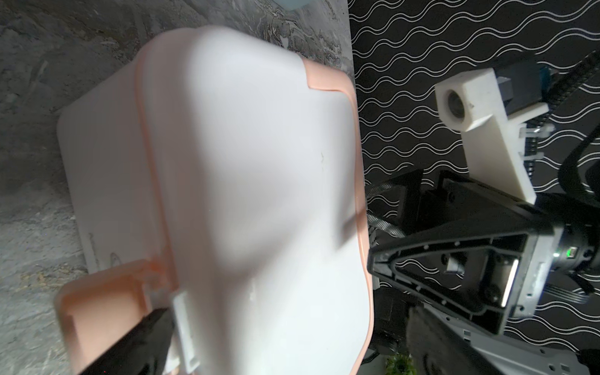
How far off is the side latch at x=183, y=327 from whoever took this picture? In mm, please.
That's 97 mm.
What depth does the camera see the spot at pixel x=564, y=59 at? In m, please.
Roughly 0.460 m from the viewpoint.
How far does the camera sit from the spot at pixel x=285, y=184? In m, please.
0.114 m or so.
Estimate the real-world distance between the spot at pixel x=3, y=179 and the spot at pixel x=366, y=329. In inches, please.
Roughly 10.1 in.
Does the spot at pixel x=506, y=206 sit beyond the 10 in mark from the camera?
No.
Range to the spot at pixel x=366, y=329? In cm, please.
Close to 20.0 cm.
